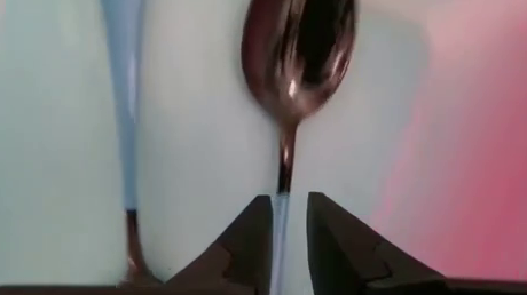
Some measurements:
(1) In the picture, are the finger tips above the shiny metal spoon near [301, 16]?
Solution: No
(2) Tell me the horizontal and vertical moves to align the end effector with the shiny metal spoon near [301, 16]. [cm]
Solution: Right 0.8 cm / up 5.3 cm
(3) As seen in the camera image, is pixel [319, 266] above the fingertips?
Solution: No
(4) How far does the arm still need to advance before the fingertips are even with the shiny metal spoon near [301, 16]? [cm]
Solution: 3.9 cm
